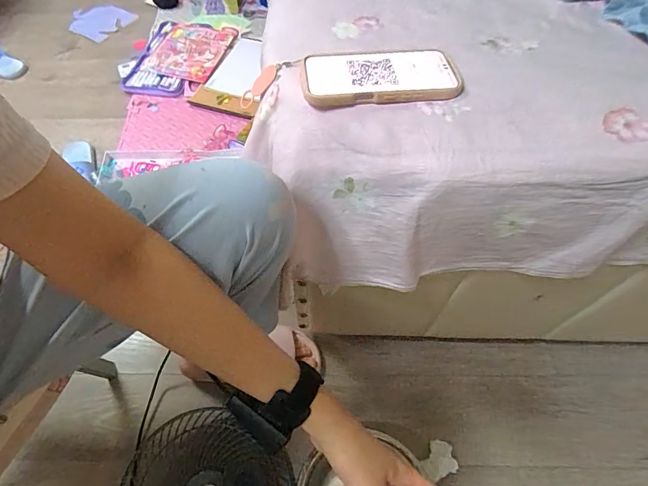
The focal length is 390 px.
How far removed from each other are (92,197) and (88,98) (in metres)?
1.17

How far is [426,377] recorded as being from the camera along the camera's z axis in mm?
741

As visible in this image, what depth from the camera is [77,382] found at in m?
0.71

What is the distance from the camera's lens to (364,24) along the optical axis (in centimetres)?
49.2

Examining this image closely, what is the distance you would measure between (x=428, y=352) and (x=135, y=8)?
1.58 metres

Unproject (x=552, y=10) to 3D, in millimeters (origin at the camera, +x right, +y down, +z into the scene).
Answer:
(285, -292, 517)

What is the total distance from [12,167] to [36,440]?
0.67 meters

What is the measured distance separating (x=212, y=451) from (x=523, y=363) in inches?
22.67

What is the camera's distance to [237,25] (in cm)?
131.6

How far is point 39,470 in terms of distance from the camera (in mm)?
627

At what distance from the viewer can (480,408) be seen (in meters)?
0.72

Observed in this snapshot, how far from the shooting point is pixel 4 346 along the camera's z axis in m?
0.34

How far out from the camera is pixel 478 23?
49.6cm

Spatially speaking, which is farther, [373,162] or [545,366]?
[545,366]

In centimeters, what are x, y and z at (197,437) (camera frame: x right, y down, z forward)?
(-21.4, 32.7, 64.4)

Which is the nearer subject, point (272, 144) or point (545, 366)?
point (272, 144)

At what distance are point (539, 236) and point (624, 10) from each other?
0.30m

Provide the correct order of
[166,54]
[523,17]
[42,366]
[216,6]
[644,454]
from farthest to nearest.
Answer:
[216,6]
[166,54]
[644,454]
[523,17]
[42,366]

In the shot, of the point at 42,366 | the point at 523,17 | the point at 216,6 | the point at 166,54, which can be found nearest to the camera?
the point at 42,366

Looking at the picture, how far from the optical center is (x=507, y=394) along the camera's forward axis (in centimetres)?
72.8

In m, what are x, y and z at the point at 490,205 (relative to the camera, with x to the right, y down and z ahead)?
(0.166, -0.038, 0.410)

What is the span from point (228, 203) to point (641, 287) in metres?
0.56

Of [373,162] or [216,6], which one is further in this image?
[216,6]
